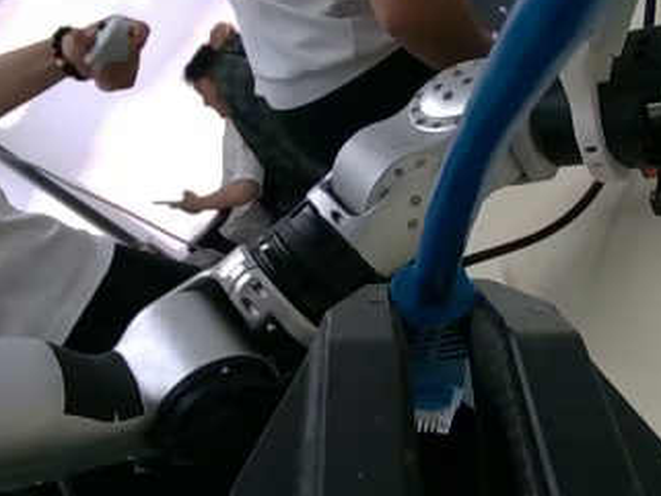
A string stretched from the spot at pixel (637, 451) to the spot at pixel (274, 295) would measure 307 mm.
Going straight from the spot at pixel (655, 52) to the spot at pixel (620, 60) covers 14 mm.
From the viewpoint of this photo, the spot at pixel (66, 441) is 345 mm away.
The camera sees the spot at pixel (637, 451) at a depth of 66 mm.
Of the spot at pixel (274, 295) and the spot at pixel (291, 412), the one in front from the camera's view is the spot at pixel (291, 412).
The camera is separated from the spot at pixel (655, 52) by 325 mm.
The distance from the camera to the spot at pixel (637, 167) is 344 mm.
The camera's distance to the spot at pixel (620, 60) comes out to 328 mm.
